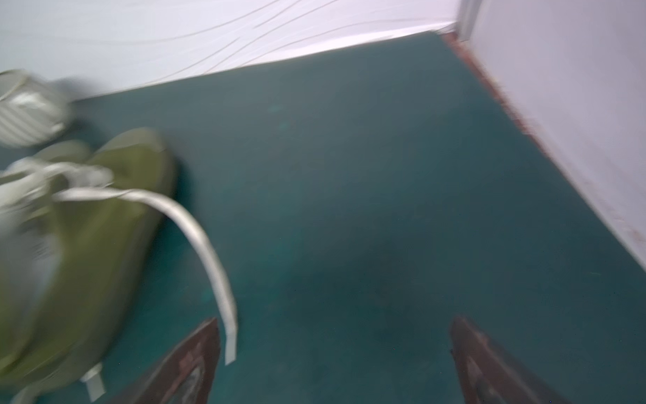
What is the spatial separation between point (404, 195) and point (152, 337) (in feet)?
0.94

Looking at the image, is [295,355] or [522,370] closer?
[522,370]

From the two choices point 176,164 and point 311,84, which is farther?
point 311,84

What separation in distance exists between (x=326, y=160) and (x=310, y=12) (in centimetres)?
28.0

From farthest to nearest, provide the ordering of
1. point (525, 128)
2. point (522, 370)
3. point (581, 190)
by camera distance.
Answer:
point (525, 128) > point (581, 190) > point (522, 370)

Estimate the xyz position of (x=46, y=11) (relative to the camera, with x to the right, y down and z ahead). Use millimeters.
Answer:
(-429, -275, 367)

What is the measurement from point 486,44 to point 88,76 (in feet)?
2.40

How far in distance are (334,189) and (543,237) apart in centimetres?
21.9

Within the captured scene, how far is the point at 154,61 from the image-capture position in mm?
436

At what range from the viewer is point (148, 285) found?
25.0cm

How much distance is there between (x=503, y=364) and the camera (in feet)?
0.23

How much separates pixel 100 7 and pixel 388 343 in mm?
593

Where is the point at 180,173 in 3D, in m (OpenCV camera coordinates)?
(-0.197, -0.037, 0.328)

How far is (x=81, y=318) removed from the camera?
0.19 meters

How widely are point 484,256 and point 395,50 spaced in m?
0.38

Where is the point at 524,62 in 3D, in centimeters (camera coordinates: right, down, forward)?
(30.9, -20.0, 35.3)

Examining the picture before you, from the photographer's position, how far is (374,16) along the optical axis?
43.2 cm

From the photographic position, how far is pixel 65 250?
0.642 feet

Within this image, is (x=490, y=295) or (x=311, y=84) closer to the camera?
(x=490, y=295)

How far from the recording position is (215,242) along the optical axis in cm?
26.5

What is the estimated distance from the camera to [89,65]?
429 millimetres

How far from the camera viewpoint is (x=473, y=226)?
9.72 inches

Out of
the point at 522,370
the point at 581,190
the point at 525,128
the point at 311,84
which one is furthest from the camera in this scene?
the point at 311,84
